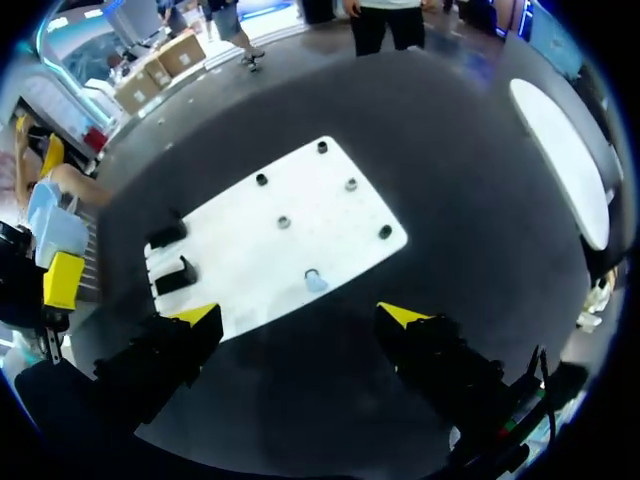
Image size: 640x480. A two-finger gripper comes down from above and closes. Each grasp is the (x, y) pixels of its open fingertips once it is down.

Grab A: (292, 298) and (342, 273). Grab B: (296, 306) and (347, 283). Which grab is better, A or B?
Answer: A

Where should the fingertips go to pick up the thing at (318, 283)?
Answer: [[296, 290], [334, 271]]

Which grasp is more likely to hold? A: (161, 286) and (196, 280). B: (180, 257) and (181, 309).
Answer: B

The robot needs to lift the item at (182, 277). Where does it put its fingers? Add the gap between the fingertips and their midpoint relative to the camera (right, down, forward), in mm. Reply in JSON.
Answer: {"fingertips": [[177, 265], [187, 296]], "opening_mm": 40, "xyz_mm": [-141, 53, 205]}

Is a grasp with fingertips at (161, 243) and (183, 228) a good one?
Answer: No

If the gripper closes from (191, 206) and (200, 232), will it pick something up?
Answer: No

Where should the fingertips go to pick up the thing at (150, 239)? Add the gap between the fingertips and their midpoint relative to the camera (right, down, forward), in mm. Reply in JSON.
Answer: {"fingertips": [[168, 221], [173, 256]], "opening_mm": 52, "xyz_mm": [-171, 6, 225]}

